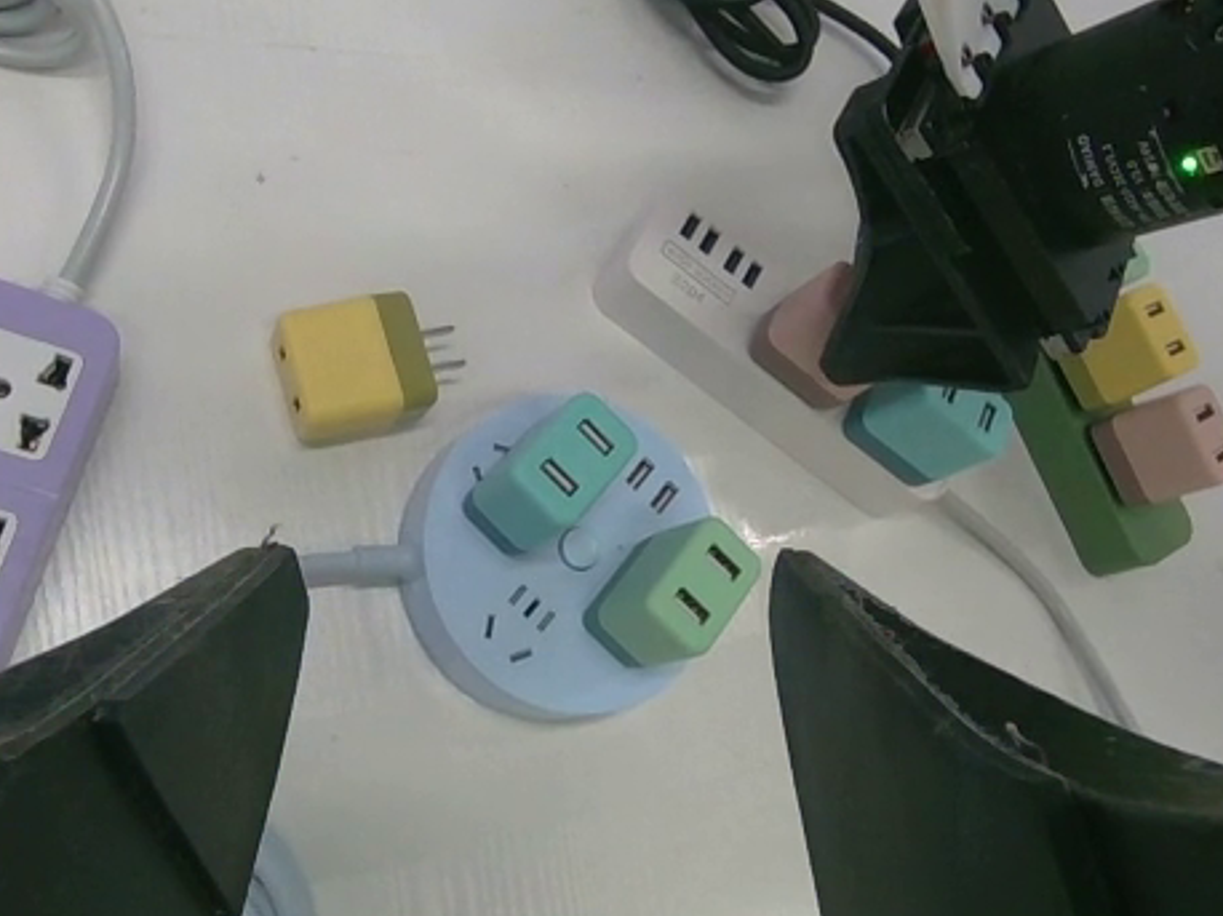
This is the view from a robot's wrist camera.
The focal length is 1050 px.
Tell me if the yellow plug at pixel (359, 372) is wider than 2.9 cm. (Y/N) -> Y.
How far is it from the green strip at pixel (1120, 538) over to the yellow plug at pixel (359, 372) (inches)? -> 13.4 in.
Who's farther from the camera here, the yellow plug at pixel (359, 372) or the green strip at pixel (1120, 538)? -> The green strip.
